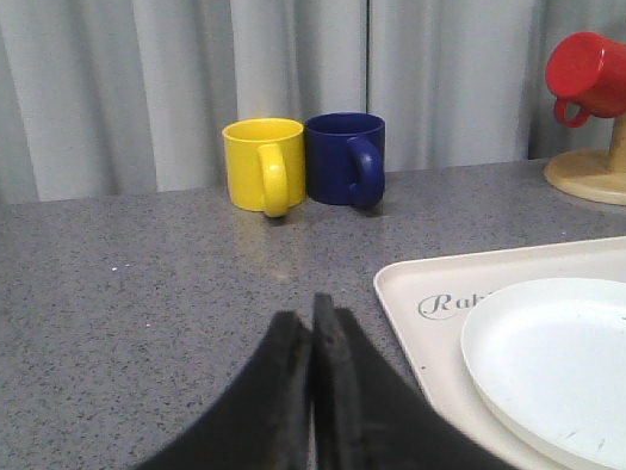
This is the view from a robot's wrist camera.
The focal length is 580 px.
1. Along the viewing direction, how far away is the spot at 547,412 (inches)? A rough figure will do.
14 inches from the camera.
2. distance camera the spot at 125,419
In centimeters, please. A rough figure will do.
Estimated at 36 centimeters.
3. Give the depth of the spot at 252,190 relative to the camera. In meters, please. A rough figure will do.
0.62 meters from the camera.
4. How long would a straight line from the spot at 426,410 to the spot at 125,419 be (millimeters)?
320 millimeters or so.
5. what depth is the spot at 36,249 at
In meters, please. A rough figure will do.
Roughly 0.57 meters from the viewpoint.
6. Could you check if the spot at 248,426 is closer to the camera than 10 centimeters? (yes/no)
yes
